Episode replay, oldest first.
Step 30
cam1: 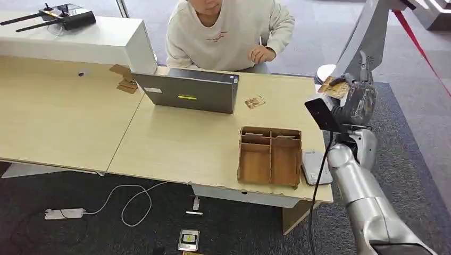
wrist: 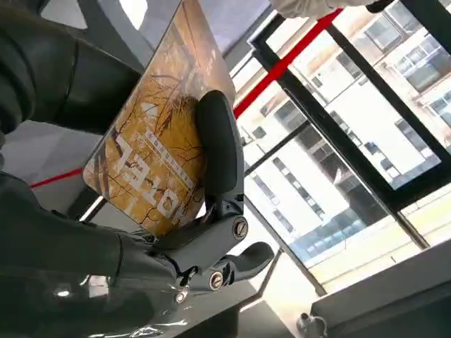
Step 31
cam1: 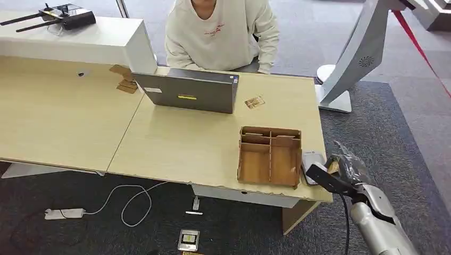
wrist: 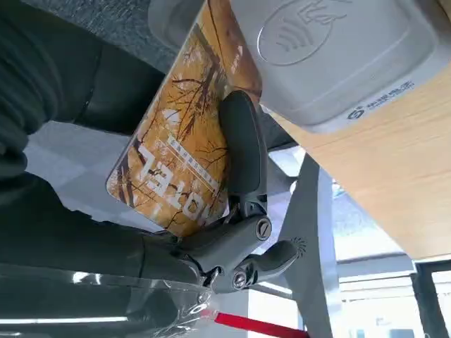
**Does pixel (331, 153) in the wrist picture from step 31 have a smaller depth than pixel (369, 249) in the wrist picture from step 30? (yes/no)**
Yes.

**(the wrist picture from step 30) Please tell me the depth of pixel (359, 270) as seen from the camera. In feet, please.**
13.3 feet.

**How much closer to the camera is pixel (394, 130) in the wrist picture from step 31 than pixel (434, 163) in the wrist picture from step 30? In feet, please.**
10.7 feet.

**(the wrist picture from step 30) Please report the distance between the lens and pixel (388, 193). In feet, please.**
12.1 feet.

